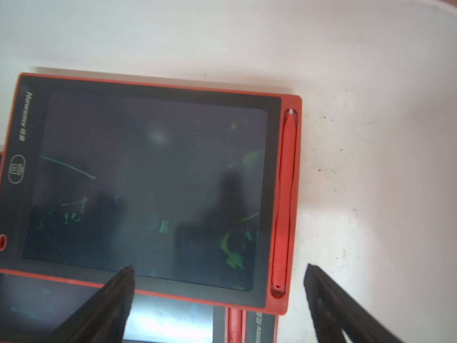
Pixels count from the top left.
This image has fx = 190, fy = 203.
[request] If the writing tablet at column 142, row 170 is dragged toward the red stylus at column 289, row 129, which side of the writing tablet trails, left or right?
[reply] left
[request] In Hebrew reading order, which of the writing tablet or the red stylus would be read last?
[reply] the writing tablet
